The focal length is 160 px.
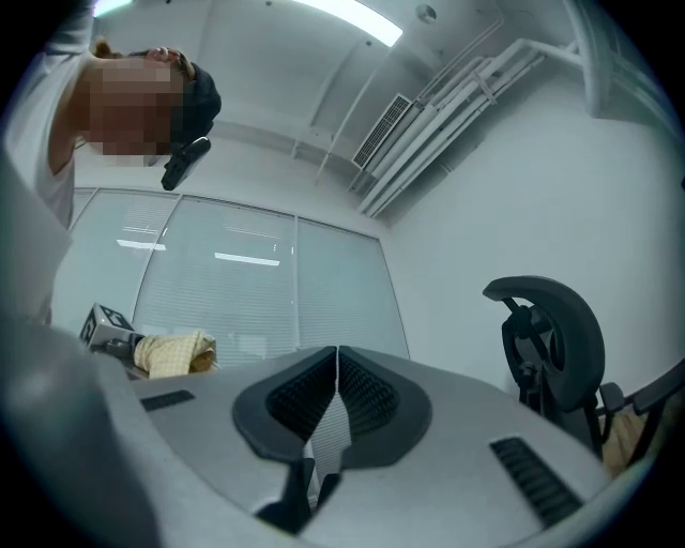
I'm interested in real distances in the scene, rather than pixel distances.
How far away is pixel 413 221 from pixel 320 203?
1.198 m

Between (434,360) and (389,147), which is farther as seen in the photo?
(389,147)

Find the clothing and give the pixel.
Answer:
(177, 350)

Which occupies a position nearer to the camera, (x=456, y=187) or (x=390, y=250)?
(x=456, y=187)

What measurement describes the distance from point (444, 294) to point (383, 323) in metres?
0.665

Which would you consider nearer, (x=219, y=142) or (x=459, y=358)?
(x=459, y=358)

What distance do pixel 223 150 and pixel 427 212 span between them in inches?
105.45

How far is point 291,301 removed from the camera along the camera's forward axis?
116.2 centimetres

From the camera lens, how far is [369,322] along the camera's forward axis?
1422mm

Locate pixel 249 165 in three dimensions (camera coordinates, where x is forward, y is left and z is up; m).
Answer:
(1.570, 1.111, 1.276)

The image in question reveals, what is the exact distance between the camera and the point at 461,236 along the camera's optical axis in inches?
53.64

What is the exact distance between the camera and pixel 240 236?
3.858 feet

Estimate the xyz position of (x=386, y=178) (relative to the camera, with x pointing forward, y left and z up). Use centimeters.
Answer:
(172.6, -52.1, 111.3)

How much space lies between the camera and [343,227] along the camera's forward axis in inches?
71.73

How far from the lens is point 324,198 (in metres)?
1.932

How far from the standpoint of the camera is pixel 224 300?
92.4cm

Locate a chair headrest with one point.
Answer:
[551,320]

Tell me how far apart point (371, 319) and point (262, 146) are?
2.656m

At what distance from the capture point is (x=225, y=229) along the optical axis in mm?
1131
